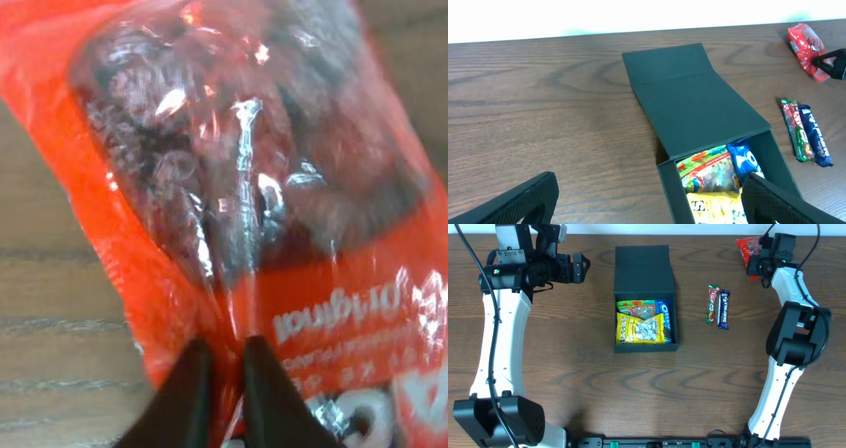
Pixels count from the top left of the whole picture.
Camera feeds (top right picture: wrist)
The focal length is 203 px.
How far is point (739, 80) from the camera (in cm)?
48.1
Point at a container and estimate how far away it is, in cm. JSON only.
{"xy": [697, 98], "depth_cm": 39.0}
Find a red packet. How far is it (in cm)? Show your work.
Pixel: (804, 50)
Edge pixels: (796, 25), (824, 80)
Size in pixels = √((824 − 796)² + (80 − 25)²) = 62 px
True size ≈ 16.9 cm
Distance = focal length × true size ÷ size in pixels = 203 × 16.9 ÷ 62 = 55.3 cm
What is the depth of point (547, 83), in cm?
37.3
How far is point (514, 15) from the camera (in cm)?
37.0
